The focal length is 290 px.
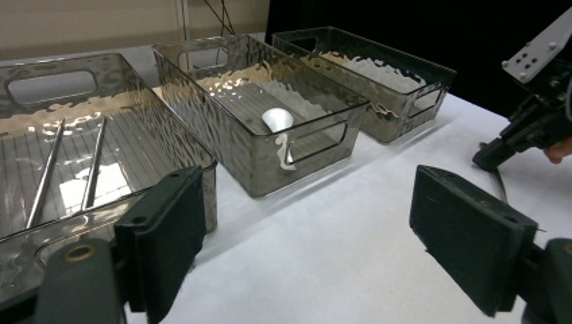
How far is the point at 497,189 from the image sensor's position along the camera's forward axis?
0.350 metres

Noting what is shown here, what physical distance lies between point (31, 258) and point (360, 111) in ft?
0.966

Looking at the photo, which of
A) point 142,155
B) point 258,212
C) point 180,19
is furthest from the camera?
point 180,19

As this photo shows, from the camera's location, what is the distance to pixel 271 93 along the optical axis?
0.470m

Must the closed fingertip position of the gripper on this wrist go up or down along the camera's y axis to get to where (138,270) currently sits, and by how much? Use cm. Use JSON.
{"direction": "down", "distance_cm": 1.7}

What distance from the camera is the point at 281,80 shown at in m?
0.440

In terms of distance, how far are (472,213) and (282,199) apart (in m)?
0.234

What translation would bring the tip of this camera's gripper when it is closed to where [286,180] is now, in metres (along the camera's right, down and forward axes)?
(-0.009, 0.011, 0.193)

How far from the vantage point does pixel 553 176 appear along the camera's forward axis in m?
0.385

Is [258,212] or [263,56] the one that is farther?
[263,56]

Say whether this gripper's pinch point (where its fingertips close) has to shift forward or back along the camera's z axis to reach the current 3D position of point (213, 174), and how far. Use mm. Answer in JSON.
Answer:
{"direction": "forward", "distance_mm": 107}

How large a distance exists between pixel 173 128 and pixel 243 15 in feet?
4.862

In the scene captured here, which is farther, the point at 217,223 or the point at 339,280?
the point at 217,223

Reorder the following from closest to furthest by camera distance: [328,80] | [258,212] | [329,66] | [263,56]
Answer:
[258,212] < [328,80] < [329,66] < [263,56]

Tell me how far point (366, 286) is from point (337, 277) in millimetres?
23

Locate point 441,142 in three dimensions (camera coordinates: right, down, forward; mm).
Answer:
(224, -29, 420)

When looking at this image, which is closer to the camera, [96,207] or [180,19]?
[96,207]

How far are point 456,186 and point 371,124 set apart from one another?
1.090ft

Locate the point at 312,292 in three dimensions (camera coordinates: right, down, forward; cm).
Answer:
(2.0, 10.1, 22.7)

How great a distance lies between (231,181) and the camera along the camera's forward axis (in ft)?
1.024

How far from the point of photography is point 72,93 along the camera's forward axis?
36.4 centimetres

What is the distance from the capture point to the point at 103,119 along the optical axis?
373mm

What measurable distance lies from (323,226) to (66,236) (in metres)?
0.197

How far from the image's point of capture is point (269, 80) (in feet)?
1.527

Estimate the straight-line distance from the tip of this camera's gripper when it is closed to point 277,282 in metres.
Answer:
0.146

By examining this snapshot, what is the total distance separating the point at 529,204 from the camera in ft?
1.099

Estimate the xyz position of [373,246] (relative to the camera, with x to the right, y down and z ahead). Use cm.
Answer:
(7.9, 7.7, 26.6)
